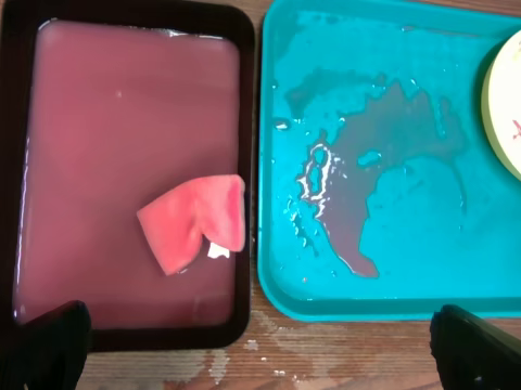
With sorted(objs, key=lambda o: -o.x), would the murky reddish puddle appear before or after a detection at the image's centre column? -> before
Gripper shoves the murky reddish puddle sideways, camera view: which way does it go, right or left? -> right
